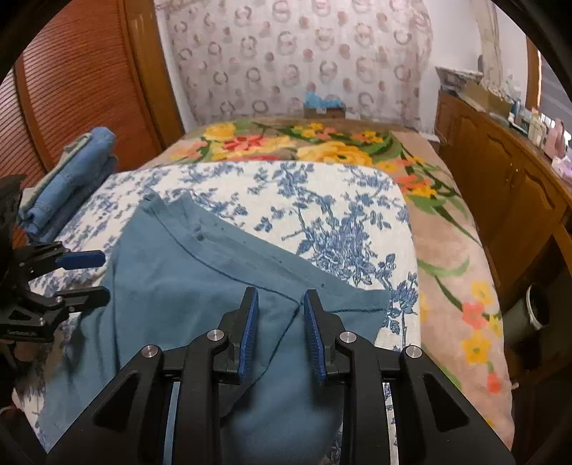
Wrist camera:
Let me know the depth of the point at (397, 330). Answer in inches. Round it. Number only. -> 5
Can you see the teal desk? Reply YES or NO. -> NO
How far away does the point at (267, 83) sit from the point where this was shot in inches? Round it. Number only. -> 62
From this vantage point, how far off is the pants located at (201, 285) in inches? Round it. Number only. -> 6
